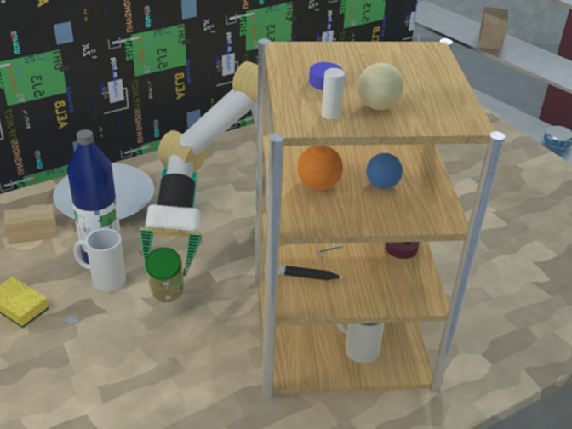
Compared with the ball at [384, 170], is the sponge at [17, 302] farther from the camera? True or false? True.
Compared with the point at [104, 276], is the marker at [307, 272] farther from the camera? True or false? False.
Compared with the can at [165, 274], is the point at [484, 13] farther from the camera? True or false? True.
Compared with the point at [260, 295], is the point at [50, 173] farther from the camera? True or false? True.
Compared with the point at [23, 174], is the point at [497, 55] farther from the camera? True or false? True.
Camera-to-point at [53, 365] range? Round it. 142 cm.
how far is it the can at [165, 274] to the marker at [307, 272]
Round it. 26 cm.
